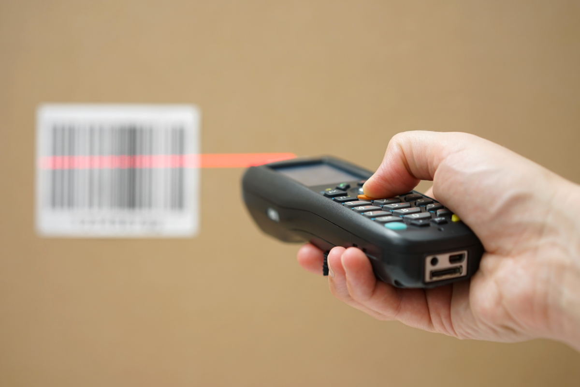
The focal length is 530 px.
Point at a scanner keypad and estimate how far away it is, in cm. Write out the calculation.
Position in the image: (394, 208)
Opposite edges: (321, 192), (450, 220)
Size in the image = √((450 − 321)² + (220 − 192)²) = 132 px
Physical size ≈ 5.9 cm
Depth = focal length × physical size ÷ size in the image = 530 × 5.9 ÷ 132 = 23.7 cm
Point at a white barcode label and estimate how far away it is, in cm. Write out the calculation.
Position in the image: (117, 171)
Opposite edges: (37, 171), (198, 171)
Size in the image = 198 − 37 = 161 px
Physical size ≈ 11.4 cm
Depth = focal length × physical size ÷ size in the image = 530 × 11.4 ÷ 161 = 37.5 cm
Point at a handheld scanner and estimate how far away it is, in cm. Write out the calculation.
Position in the image: (362, 224)
Opposite edges: (243, 179), (478, 262)
Size in the image = √((478 − 243)² + (262 − 179)²) = 249 px
Physical size ≈ 11.1 cm
Depth = focal length × physical size ÷ size in the image = 530 × 11.1 ÷ 249 = 23.6 cm
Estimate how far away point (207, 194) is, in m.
0.370
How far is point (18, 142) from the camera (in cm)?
37.7
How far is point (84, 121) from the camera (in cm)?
37.2
